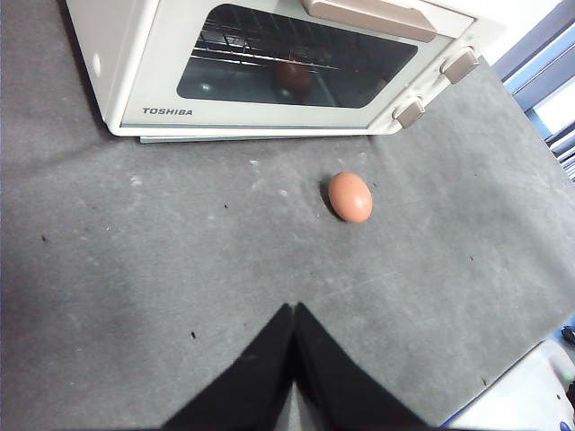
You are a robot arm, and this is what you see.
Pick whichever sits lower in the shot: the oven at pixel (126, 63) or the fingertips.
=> the fingertips
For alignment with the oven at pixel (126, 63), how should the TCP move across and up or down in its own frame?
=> 11.2 cm to the left, 7.1 cm up
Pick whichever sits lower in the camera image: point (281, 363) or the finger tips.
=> point (281, 363)
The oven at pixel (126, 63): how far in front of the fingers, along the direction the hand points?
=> 18.4 cm
